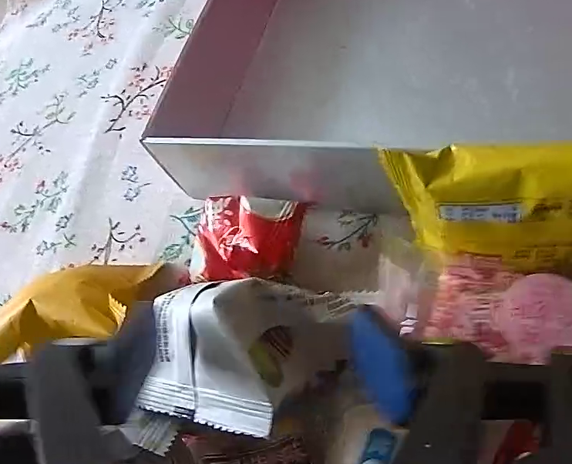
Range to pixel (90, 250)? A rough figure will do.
approx. 28 cm
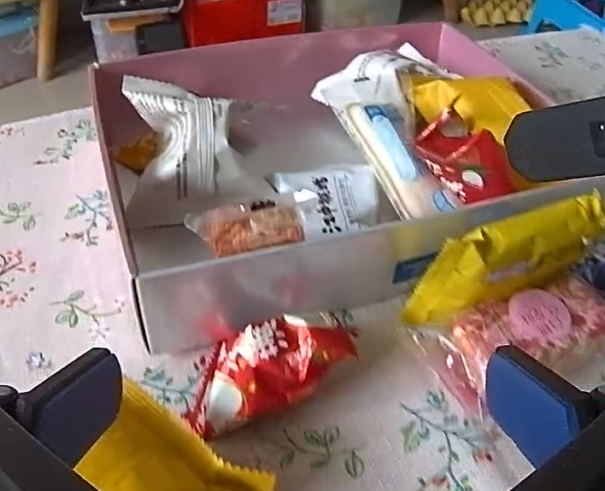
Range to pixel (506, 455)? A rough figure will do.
approx. 23 cm
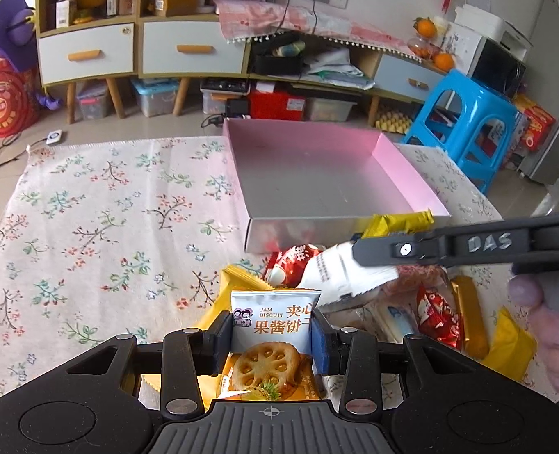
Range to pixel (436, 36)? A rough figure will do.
approx. 119 cm
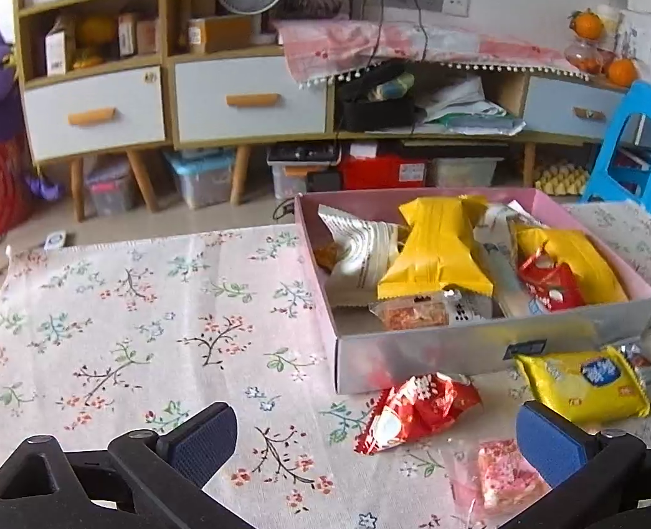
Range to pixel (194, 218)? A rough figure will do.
approx. 116 cm
